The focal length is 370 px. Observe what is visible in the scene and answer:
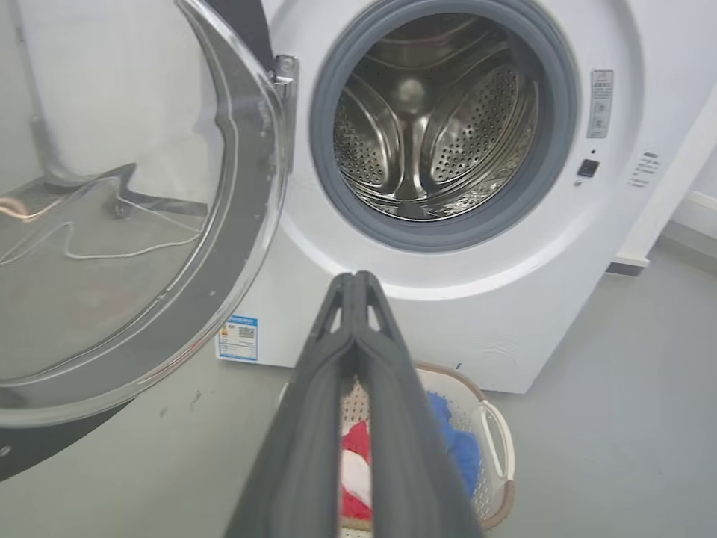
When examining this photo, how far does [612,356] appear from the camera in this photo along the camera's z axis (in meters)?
0.900

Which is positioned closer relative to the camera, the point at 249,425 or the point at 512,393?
the point at 249,425

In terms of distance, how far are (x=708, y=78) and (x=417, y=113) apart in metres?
0.515

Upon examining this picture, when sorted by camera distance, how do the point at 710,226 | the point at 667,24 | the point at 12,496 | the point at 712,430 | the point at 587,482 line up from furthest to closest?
the point at 710,226
the point at 712,430
the point at 587,482
the point at 12,496
the point at 667,24

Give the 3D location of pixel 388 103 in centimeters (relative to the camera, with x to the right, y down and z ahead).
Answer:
(6.4, -36.2, 79.0)

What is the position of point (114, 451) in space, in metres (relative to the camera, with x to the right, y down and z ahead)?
(-0.369, 0.276, 0.557)

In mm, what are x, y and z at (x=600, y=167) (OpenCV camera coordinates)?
(324, -136, 474)

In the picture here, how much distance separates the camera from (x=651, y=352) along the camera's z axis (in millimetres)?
929

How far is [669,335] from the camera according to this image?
998 millimetres

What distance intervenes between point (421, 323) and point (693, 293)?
1207mm

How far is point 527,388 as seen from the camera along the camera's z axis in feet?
2.362

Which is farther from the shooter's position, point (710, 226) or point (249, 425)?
point (710, 226)

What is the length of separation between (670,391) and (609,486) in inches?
14.50

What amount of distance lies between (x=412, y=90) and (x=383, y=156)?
15.6cm

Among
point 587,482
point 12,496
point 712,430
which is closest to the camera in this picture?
point 12,496

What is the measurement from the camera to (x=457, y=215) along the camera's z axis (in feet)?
1.837

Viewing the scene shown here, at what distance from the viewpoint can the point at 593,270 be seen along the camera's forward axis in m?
0.548

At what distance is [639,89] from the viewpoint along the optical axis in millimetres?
407

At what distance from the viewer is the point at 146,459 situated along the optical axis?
55.6 cm

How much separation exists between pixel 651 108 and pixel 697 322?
3.323ft

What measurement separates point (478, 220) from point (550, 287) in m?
0.163

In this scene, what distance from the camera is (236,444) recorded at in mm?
591
